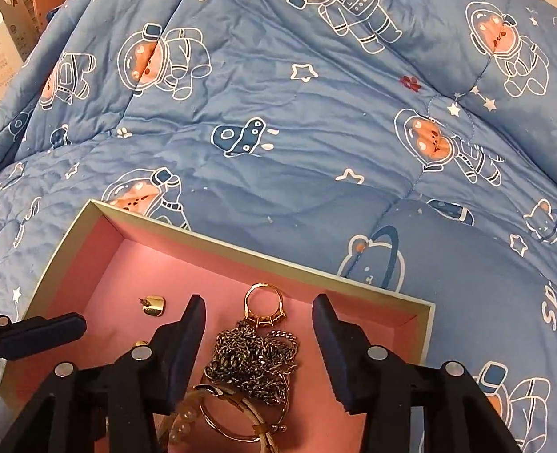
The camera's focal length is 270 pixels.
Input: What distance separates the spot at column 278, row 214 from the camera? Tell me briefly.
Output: Close to 182 millimeters.
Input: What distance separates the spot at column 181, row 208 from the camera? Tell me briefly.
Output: Close to 192 millimeters.
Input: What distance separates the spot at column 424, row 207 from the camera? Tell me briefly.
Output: Close to 163 millimeters.
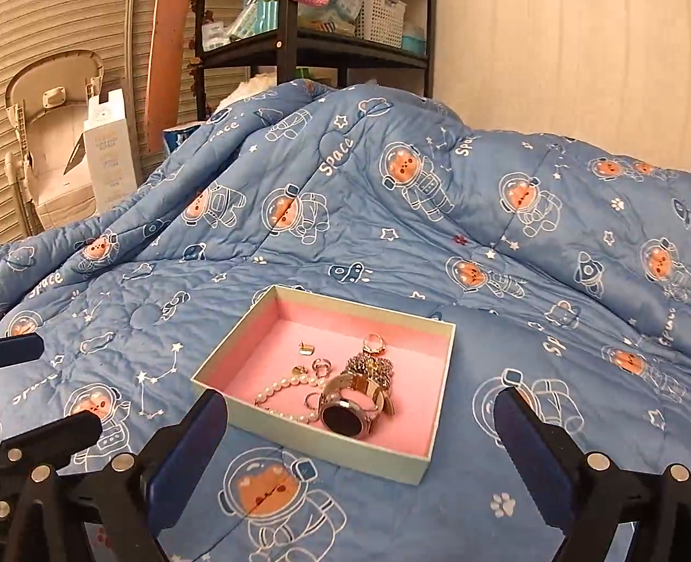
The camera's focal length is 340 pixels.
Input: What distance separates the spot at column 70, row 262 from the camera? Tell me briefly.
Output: Close to 418 millimeters.
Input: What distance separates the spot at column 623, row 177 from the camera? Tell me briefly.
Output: Close to 400 millimeters.
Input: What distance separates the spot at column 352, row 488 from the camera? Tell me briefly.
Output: Close to 222 millimeters.
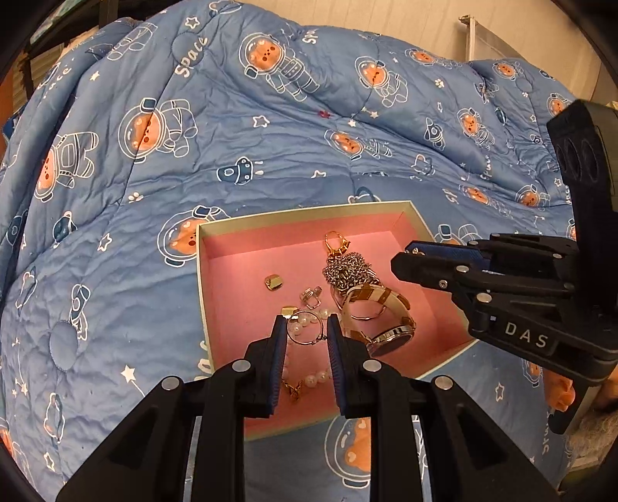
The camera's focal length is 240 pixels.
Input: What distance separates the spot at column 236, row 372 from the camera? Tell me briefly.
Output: Close to 72 millimeters.
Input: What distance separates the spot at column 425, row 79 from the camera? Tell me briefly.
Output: Close to 321 millimeters.
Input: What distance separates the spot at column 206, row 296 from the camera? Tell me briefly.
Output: Close to 148 millimeters.
